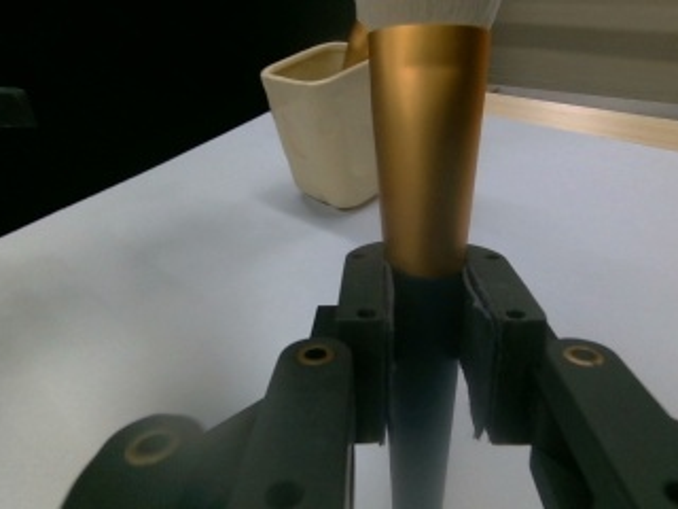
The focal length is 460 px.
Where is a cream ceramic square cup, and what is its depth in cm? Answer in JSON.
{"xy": [316, 92], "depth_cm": 31.0}
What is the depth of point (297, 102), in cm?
32.0
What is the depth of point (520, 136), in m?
0.426
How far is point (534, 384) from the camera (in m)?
0.069
